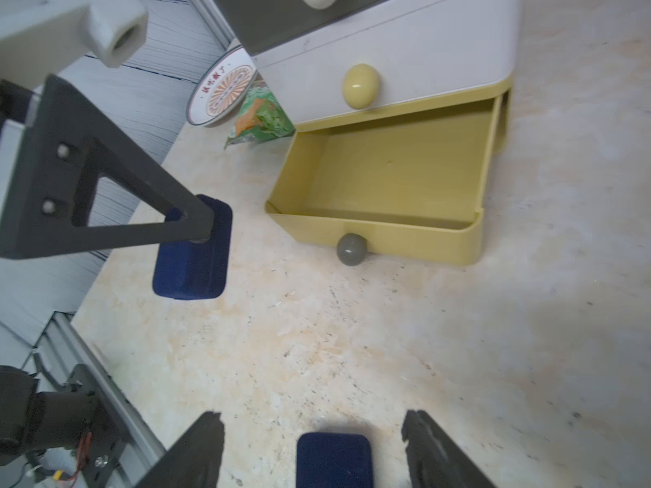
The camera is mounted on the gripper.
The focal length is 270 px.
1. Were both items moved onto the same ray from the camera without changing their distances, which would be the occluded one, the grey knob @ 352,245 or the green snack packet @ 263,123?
the green snack packet
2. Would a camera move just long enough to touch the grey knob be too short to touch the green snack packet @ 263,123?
yes
